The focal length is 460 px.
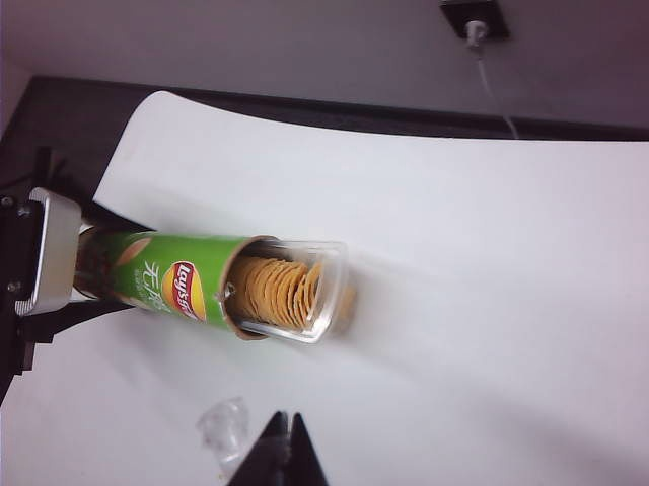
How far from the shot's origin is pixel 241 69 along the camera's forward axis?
1.324 meters

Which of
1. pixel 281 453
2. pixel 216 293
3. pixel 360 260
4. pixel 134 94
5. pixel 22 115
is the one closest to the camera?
pixel 281 453

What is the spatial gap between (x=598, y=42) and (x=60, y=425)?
0.809 meters

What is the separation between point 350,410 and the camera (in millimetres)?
285

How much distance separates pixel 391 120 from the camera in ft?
3.805

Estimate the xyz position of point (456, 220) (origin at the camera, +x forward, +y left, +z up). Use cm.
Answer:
(28.4, -7.8, 1.3)

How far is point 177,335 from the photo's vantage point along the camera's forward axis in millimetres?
401

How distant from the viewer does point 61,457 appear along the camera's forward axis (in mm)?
438

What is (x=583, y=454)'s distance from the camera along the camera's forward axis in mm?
211

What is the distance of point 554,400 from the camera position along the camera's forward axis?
0.736 ft

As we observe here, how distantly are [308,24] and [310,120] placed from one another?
42.8 cm

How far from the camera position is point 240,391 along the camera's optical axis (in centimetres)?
34.0

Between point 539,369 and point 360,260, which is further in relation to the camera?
point 360,260

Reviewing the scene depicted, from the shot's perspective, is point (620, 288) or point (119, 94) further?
point (119, 94)

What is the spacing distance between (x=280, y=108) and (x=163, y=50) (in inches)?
16.06

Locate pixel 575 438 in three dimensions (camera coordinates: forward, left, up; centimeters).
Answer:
(21.5, -11.4, -9.2)

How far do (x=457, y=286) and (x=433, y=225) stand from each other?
0.142 ft

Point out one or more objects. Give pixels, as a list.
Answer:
- transparent container [305, 289]
